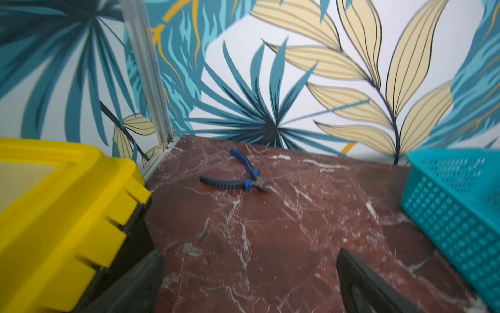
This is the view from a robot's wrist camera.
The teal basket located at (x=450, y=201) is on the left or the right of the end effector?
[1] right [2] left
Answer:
1
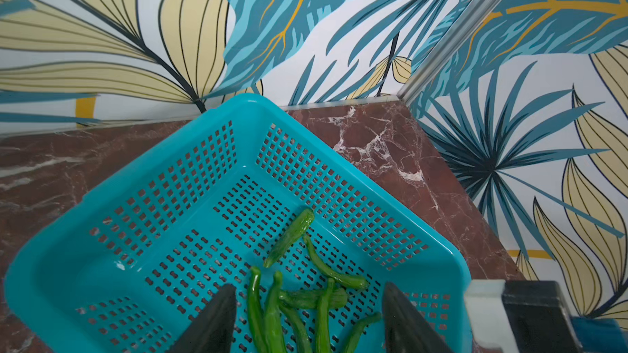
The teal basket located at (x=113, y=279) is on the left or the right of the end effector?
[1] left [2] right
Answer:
1
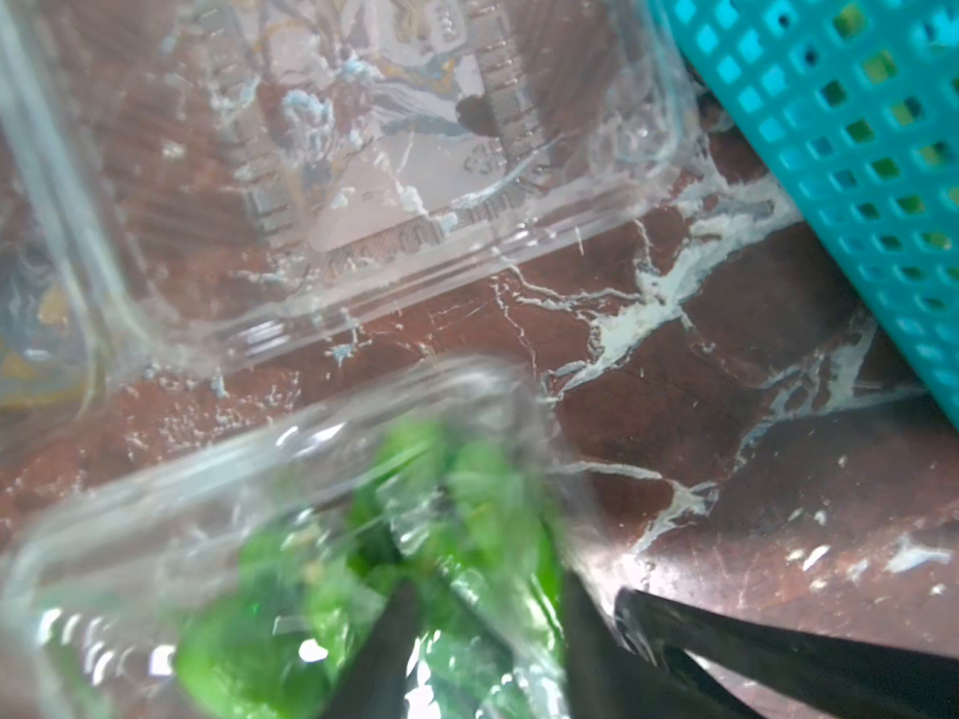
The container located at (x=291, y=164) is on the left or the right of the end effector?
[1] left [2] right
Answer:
1
